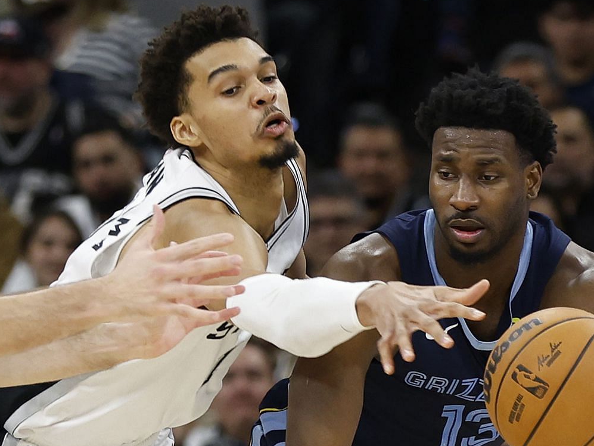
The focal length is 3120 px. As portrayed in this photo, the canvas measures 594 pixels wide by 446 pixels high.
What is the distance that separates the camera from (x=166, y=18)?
787 inches

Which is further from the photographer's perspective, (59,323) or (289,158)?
(289,158)

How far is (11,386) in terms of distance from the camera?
901 centimetres

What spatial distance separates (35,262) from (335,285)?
29.1ft

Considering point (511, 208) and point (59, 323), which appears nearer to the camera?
point (59, 323)

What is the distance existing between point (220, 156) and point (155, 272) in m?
2.51

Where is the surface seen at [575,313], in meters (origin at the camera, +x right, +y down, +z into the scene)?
(0.76, 0.25, 8.59)

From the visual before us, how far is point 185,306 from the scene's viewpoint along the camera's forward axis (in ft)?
22.4

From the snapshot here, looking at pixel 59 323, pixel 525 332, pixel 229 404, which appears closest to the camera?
pixel 59 323

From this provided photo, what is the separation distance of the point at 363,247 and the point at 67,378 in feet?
3.72

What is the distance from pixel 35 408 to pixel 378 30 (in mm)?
11608

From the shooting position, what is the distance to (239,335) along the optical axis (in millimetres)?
9238

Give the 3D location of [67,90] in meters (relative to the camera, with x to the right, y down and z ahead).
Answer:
(-1.38, -0.80, 18.79)

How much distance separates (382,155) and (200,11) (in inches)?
303

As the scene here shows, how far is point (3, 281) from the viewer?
1736 cm

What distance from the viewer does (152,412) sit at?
9150 millimetres

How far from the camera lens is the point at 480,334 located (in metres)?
9.37

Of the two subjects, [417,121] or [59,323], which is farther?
[417,121]

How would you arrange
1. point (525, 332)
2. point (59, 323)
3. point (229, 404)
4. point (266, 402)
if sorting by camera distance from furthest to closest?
point (229, 404), point (266, 402), point (525, 332), point (59, 323)

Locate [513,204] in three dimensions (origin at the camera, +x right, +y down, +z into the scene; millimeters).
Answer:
(640, -55, 9243)

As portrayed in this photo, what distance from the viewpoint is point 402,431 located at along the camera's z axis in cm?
955

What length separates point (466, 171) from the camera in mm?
9224

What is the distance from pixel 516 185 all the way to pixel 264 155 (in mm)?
760
